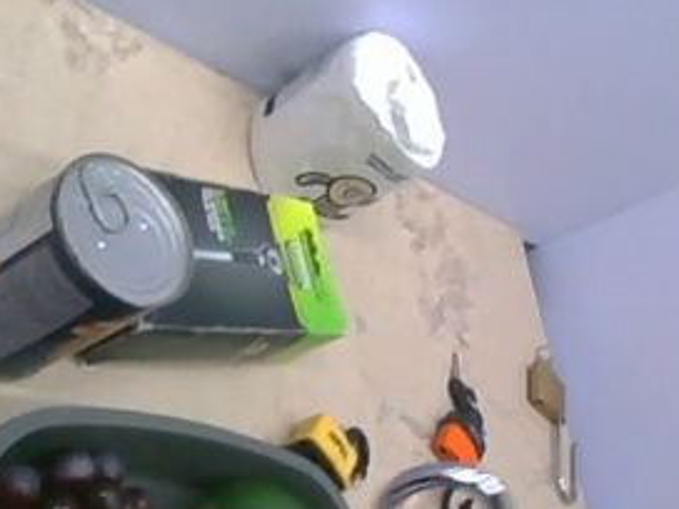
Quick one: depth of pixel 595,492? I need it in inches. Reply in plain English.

From the lens, pixel 595,492 is about 39.8 inches away.

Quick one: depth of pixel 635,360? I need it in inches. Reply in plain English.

From the lens, pixel 635,360 is about 40.4 inches away.

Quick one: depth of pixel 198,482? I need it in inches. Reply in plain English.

From the lens, pixel 198,482 is about 21.2 inches away.

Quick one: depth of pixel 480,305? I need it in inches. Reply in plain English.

From the lens, pixel 480,305 is about 37.2 inches away.

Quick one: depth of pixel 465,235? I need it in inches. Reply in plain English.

From the lens, pixel 465,235 is about 38.5 inches away.

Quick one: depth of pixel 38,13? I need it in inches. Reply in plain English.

From the lens, pixel 38,13 is about 24.9 inches away.

